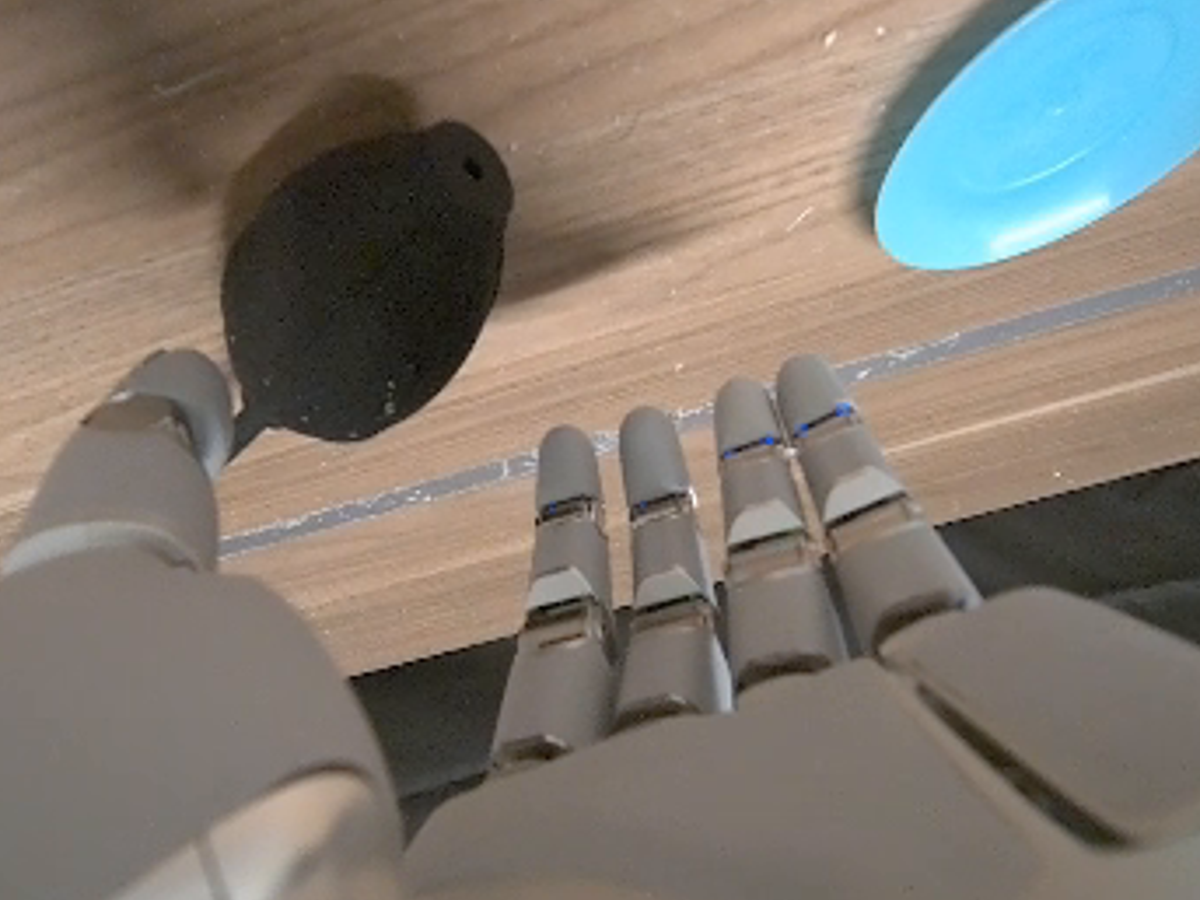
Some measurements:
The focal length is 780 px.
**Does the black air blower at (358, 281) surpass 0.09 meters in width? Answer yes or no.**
no

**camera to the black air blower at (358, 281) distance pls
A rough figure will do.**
Around 15 centimeters.

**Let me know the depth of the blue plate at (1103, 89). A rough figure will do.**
Its depth is about 20 centimeters.

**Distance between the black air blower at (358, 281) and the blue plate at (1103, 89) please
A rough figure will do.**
19 centimeters

